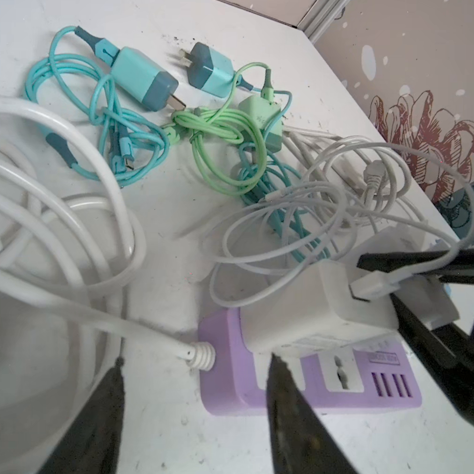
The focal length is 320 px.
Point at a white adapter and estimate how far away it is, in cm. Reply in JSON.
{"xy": [309, 319], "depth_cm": 14.4}
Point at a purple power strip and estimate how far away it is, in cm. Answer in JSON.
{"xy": [234, 395], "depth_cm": 15.2}
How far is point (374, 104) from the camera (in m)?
0.632
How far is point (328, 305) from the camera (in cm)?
13.8
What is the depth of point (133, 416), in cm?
15.1
